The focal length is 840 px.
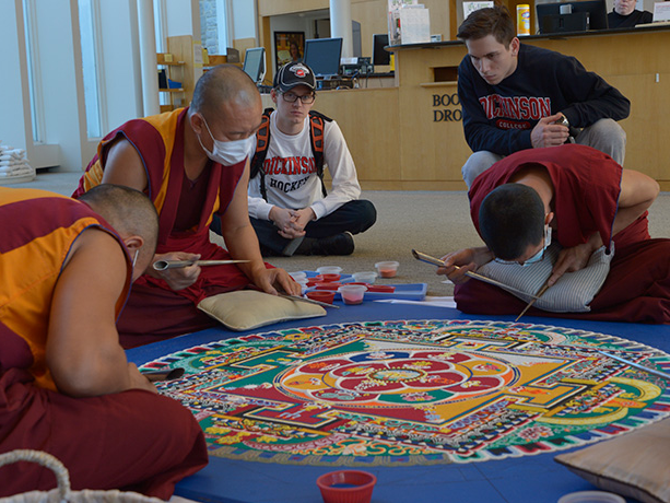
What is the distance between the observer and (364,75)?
29.6ft

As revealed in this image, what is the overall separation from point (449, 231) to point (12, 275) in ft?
12.6

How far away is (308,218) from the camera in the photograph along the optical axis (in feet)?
13.6

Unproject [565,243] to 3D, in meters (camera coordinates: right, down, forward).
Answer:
(0.77, -0.03, 2.77)

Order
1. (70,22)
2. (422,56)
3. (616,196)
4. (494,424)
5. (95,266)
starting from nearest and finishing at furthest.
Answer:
(95,266) → (494,424) → (616,196) → (422,56) → (70,22)

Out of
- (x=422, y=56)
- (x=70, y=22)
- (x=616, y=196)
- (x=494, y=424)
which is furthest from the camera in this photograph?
(x=70, y=22)

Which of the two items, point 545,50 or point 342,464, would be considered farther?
point 545,50

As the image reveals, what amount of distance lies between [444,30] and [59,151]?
5.54m

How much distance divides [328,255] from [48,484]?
3181 mm

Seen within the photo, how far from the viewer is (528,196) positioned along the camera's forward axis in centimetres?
235

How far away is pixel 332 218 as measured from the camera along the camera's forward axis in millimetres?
4419

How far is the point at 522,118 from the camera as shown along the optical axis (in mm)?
3855

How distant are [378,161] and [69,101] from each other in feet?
18.3

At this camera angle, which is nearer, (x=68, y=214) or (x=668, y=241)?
(x=68, y=214)

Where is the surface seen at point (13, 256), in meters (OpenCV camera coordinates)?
(-0.53, 0.01, 1.41)

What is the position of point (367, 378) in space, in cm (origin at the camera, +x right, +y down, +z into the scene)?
(8, 33, 215)

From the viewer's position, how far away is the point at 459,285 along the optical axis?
9.64 feet

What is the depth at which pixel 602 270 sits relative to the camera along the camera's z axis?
2759mm

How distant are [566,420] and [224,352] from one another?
1.10m

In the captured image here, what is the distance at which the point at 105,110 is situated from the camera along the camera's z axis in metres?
12.5

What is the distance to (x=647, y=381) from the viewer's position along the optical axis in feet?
6.73

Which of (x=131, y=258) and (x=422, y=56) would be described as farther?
(x=422, y=56)

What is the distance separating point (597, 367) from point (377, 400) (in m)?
0.61
